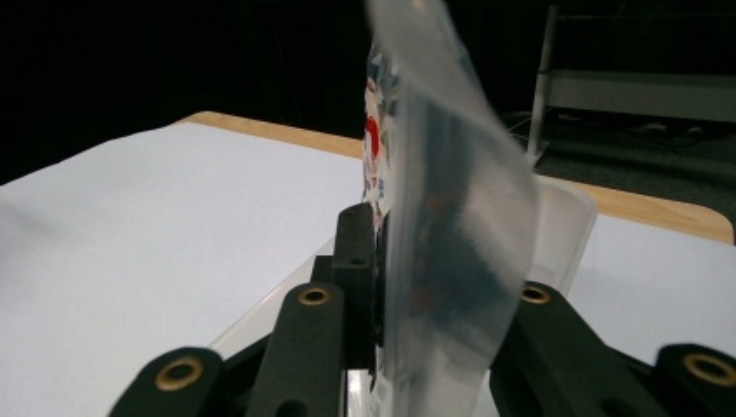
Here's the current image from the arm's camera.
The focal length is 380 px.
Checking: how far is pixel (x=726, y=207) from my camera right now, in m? About 1.273 meters from the camera.
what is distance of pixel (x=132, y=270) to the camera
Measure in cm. 33.6 centimeters.
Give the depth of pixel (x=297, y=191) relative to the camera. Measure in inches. I'd say 16.2 inches.
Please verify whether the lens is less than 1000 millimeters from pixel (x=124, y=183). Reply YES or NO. YES
